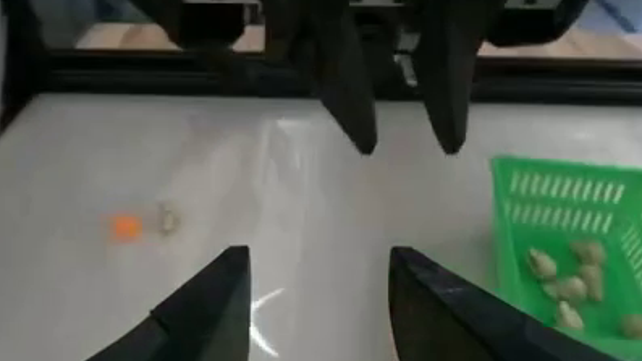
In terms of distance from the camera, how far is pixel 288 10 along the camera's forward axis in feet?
0.702

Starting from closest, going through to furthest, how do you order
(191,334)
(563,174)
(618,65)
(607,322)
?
(191,334), (607,322), (563,174), (618,65)

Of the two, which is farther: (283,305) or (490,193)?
(490,193)

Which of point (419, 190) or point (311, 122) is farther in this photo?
point (311, 122)

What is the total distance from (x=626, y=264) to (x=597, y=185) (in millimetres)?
57

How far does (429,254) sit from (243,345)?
30.5cm

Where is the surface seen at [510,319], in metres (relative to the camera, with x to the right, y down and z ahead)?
(0.027, 0.020, 0.077)

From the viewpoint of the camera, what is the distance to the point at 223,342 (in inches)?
2.89

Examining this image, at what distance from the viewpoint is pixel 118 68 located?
1.844 feet

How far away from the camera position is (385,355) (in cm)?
31.6

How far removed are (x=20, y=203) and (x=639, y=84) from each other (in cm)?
59.6

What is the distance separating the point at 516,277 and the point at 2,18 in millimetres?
501

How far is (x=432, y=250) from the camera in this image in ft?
1.265

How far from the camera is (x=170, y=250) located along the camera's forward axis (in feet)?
1.230

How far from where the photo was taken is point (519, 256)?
1.248 feet

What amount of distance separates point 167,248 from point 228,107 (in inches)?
7.84

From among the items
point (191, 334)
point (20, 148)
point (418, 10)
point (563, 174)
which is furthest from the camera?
point (20, 148)

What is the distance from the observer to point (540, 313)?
0.342 metres

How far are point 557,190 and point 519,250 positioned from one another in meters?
0.050

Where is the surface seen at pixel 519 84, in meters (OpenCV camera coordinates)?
(0.201, -0.097, 0.553)

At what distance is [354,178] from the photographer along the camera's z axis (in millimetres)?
447

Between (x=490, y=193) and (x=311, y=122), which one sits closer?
(x=490, y=193)

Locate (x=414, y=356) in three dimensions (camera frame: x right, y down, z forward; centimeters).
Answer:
(1.6, 3.1, 9.2)
